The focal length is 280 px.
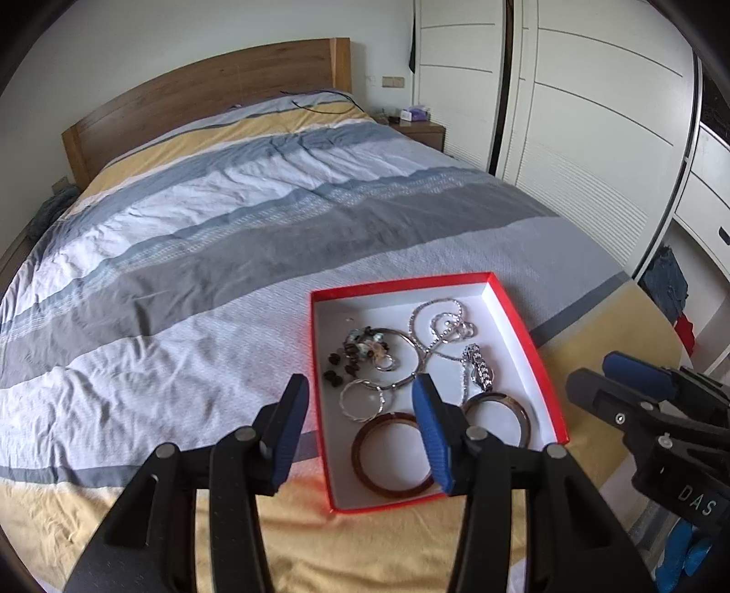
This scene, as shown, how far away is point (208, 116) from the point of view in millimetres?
1117

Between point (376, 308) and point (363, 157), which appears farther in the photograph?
point (363, 157)

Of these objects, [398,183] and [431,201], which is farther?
[398,183]

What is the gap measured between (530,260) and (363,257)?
24.4cm

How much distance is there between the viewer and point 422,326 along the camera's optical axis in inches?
11.43

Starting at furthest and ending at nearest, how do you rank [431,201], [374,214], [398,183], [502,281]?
[398,183] > [431,201] > [374,214] > [502,281]

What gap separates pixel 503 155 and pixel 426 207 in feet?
3.65

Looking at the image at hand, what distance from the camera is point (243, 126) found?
0.98 m

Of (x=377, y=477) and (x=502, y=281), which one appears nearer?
(x=377, y=477)

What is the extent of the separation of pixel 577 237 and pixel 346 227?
43.9cm

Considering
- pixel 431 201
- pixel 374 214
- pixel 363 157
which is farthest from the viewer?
pixel 363 157

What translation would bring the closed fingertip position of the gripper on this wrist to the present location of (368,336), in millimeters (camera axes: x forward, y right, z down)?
(148, 8, -5)

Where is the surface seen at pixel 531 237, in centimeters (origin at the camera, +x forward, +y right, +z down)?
(38.9, 27.9, -11.4)

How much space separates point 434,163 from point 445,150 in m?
1.15

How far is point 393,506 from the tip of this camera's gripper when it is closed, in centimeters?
11.0

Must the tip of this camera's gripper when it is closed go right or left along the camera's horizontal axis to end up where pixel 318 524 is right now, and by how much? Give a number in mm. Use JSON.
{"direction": "left", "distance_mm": 33}

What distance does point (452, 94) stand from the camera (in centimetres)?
123.0

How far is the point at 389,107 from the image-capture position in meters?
1.57

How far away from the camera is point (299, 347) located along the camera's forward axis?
274mm

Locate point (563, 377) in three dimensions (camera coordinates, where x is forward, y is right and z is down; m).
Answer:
(0.235, 0.216, 0.075)

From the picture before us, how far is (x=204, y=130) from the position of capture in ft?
3.09

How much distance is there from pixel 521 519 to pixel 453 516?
6.2 cm

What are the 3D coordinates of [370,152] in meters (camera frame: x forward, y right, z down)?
(0.710, 0.027, -0.441)

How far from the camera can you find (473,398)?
0.23m

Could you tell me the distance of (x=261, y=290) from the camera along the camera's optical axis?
325mm

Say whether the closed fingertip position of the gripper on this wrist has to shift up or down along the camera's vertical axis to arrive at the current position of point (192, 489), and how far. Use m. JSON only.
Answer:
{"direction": "down", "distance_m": 0.019}

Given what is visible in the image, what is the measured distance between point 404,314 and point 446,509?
0.654ft
